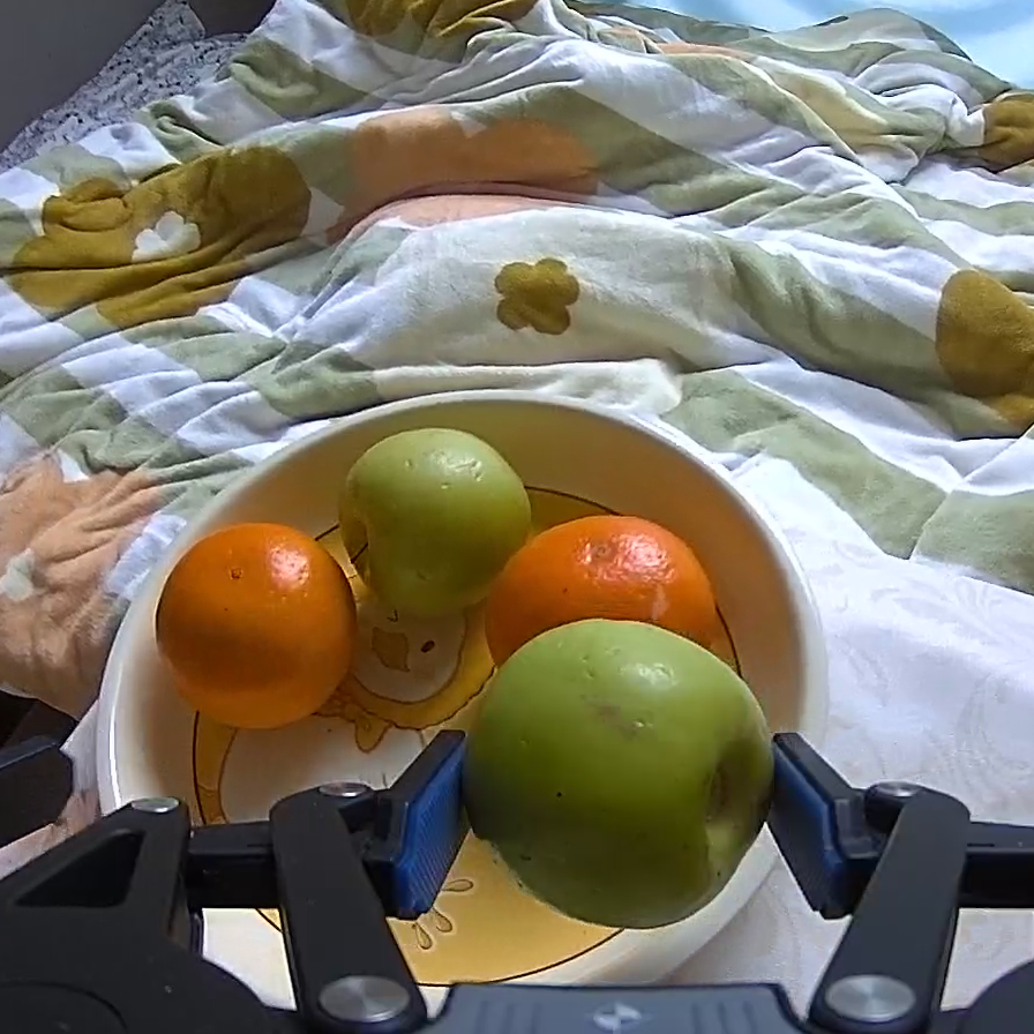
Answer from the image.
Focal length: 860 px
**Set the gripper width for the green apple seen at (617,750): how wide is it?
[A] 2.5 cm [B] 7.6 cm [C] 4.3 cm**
C

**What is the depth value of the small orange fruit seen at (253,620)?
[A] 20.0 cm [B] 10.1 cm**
A

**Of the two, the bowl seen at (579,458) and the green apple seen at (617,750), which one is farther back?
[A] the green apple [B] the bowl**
B

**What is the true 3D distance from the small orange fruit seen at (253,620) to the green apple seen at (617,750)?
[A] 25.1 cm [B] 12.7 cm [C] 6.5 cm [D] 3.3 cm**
B

